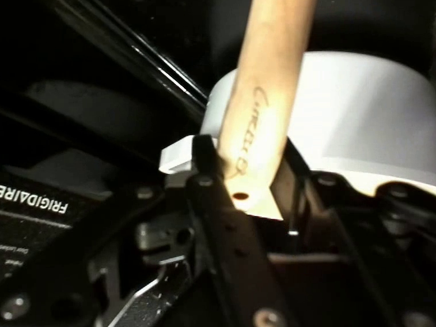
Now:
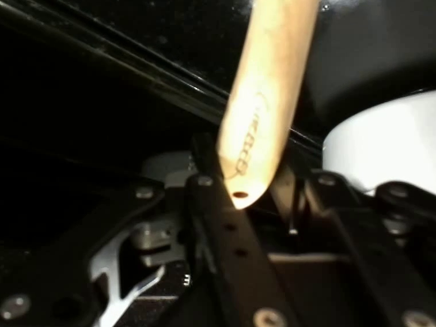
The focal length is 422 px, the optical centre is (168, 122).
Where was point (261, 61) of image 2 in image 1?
moved
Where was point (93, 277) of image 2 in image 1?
on the gripper
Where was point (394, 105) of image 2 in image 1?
hidden
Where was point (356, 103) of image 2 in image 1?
hidden
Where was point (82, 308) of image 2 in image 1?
on the gripper
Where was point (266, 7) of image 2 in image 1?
moved
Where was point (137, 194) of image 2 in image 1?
on the gripper
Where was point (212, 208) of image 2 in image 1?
on the gripper
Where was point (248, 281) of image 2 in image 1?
on the gripper
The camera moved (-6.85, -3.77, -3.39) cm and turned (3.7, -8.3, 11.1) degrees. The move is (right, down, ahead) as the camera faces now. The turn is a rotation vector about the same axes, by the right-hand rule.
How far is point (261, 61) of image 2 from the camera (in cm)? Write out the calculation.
In image 1: it moved, so can't triangulate
Depth ≈ 14.0 cm
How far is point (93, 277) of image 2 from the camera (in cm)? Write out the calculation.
In image 1: it moves with the camera, so can't triangulate
Depth ≈ 9.2 cm
